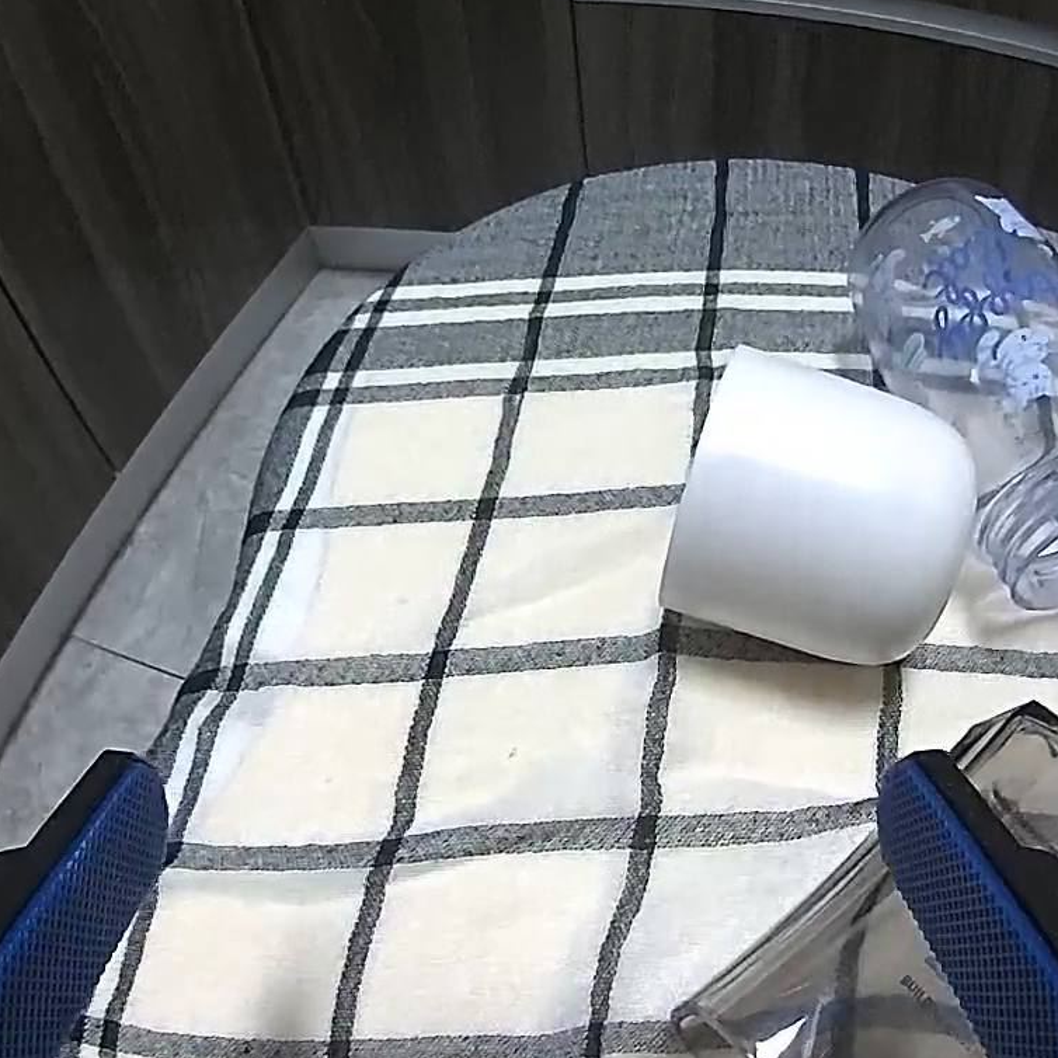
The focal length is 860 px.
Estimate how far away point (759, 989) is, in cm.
12.4
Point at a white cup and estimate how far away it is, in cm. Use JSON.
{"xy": [824, 519], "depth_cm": 17.7}
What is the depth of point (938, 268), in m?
0.22
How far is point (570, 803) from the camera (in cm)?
20.1
